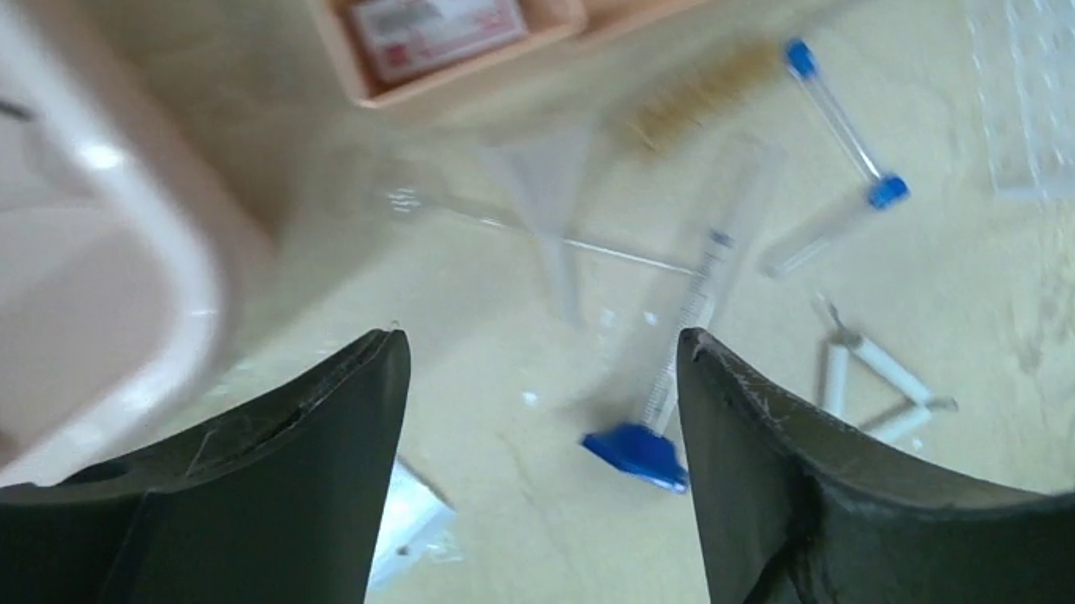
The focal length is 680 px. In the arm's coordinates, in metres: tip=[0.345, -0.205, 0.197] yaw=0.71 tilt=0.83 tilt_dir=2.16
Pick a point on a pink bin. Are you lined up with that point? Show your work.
Pink bin: pixel (187, 259)
Where the gripper would land if lowered vertically: (508, 280)
Gap right in the image ≈ -0.087 m
Gap up in the image ≈ 0.017 m
Image right, in the arm's axes = (cos(yaw), sin(yaw)) = (cos(0.71), sin(0.71)) = (0.758, 0.652)
Image up, in the arm's axes = (-sin(yaw), cos(yaw)) = (-0.652, 0.758)
Move = gap right · image right + gap up · image up = -0.087 · (0.758, 0.652) + 0.017 · (-0.652, 0.758) = (-0.077, -0.044) m
Goal = tip + move = (0.345, -0.205) + (-0.077, -0.044) = (0.268, -0.249) m
Length of the move = √((-0.077)² + (-0.044)²) = 0.089 m
Lined up (within 0.02 m)? 0.089 ≥ 0.02, so no
